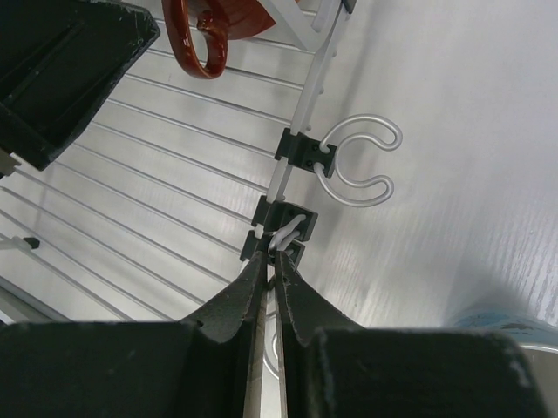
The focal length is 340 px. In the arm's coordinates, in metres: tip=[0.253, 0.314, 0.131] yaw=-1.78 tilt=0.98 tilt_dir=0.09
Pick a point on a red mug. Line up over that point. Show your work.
Red mug: at (223, 19)
Where the gripper would land: (335, 246)
Gap right in the image ≈ -0.052 m
Gap up in the image ≈ 0.142 m
Image right, in the arm's axes = (cos(yaw), sin(yaw)) = (cos(-1.78), sin(-1.78)) = (-0.208, -0.978)
Image up, in the arm's axes = (-sin(yaw), cos(yaw)) = (0.978, -0.208)
Move = gap right × image right + gap up × image up = -0.052 × (-0.208, -0.978) + 0.142 × (0.978, -0.208) = (0.150, 0.021) m
New position = tip + move = (0.253, 0.314) + (0.150, 0.021) = (0.403, 0.335) m
Distance to move = √(0.150² + 0.021²) = 0.151 m
Lined up before the move (within 0.02 m)? 0.151 ≥ 0.02, so no
